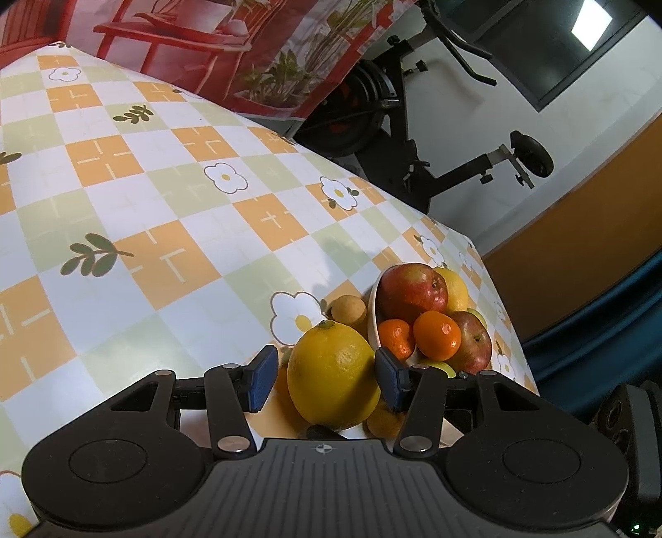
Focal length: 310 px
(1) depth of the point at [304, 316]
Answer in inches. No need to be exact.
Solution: 9 in, roughly.
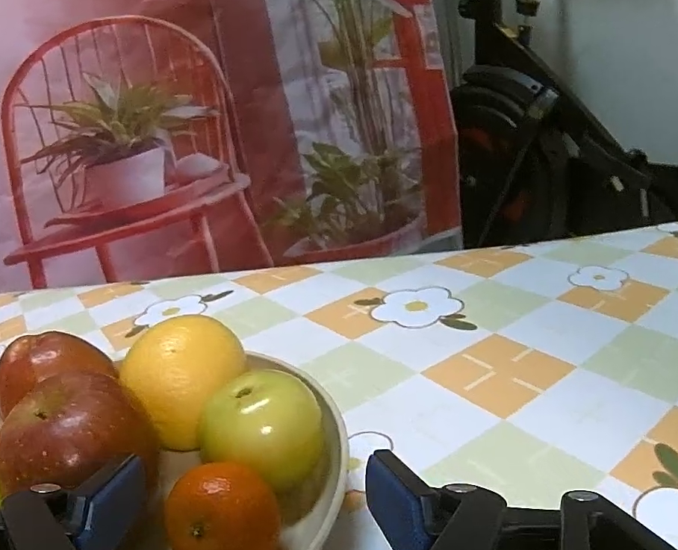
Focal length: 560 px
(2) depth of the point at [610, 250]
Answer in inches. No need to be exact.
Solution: 15 in, roughly.
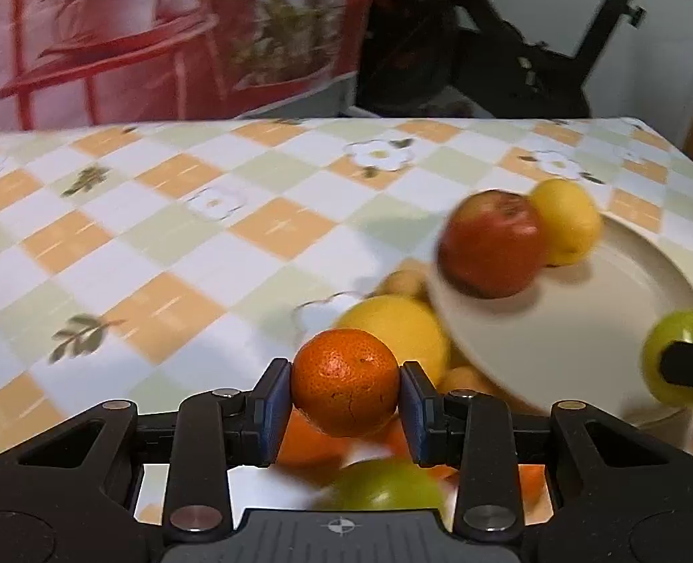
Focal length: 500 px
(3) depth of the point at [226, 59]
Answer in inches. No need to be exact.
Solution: 37 in, roughly.
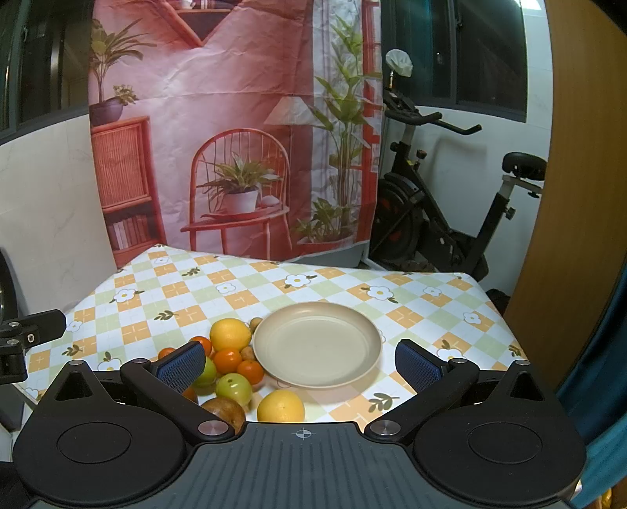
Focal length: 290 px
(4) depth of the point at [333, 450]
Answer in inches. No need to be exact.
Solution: 2 in, roughly.
